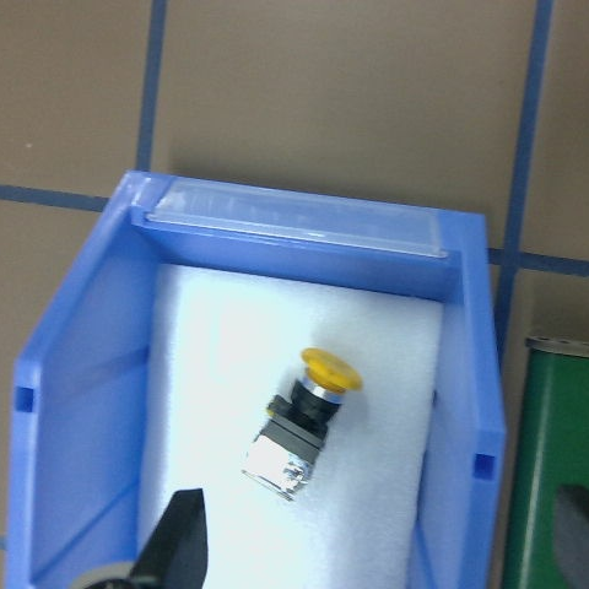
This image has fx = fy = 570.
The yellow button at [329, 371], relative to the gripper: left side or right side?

In this image, the yellow button at [329, 371] sits on the gripper's left.

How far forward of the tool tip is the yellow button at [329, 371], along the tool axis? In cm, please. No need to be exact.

The gripper's remaining advance to be level with the yellow button at [329, 371] is 14 cm.

